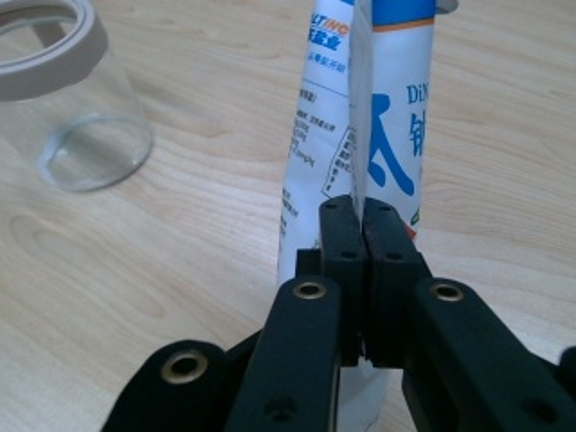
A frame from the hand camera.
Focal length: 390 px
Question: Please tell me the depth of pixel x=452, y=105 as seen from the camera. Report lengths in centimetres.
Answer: 29.4 centimetres

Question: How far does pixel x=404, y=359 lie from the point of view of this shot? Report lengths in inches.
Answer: 3.1 inches

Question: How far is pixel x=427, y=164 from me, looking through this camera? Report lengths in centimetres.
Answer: 26.3 centimetres

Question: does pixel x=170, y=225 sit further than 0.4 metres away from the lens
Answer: nope

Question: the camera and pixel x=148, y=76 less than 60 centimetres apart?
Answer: yep

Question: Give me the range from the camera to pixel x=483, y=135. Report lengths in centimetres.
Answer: 27.4 centimetres

